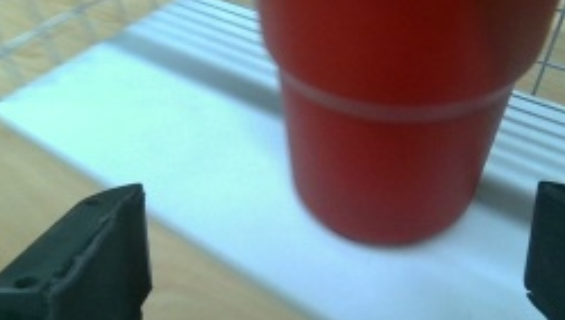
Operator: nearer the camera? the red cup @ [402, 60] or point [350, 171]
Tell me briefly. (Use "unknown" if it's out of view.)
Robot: The red cup @ [402, 60], it seems.
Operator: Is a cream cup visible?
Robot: No.
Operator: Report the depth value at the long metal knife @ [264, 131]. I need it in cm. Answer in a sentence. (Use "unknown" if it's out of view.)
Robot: unknown
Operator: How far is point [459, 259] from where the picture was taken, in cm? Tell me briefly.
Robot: Around 18.2 cm.
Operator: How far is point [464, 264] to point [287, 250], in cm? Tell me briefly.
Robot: Somewhere around 6.7 cm.
